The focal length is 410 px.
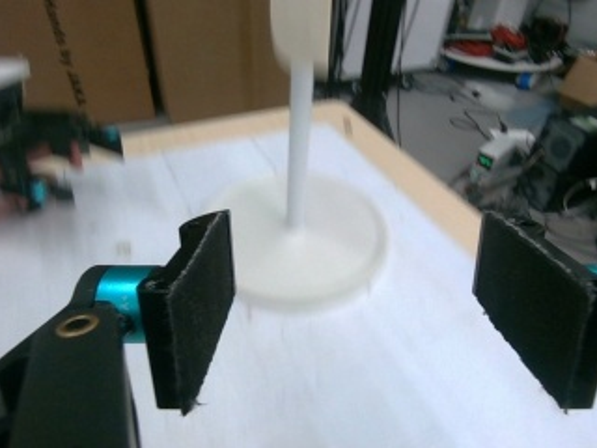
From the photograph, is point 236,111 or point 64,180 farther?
point 236,111

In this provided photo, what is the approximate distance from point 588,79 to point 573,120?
99.0 centimetres

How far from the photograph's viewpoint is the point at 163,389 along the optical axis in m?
0.071

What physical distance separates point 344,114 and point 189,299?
0.683m

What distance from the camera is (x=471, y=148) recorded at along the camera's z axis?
189.0cm

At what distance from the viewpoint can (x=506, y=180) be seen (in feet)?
5.277

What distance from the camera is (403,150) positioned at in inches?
72.96

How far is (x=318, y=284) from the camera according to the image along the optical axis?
15.05 inches

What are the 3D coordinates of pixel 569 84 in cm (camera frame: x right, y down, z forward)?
(148.4, -76.0, 214.6)

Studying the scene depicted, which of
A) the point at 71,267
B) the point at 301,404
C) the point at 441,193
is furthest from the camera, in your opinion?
the point at 441,193

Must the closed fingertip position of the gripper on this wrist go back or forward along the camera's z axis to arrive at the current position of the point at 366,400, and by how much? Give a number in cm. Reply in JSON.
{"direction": "forward", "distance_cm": 19.9}

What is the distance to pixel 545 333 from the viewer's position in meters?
0.077

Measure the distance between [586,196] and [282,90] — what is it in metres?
1.382

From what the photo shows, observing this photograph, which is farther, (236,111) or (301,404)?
(236,111)

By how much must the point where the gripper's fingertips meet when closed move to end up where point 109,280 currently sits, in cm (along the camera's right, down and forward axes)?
(-4.7, 0.4, -3.8)

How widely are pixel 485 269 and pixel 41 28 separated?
190.4 centimetres

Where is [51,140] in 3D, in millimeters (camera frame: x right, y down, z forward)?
(-249, -84, 415)

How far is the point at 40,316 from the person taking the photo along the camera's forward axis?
36.0 cm

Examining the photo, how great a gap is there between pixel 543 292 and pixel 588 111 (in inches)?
68.23

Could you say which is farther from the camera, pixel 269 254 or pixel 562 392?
pixel 269 254

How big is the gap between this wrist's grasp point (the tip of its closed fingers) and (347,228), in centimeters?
33.7

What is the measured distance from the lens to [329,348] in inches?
13.62

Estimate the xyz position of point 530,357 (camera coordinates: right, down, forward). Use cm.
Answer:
(4.8, 2.8, 8.2)

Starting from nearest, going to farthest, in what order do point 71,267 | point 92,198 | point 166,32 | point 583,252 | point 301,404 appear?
point 301,404
point 71,267
point 92,198
point 583,252
point 166,32

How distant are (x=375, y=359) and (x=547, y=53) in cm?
293.6

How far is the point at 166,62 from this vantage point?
167.7 cm

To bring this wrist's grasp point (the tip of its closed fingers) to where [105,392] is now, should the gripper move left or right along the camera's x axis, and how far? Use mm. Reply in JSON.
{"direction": "left", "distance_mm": 37}
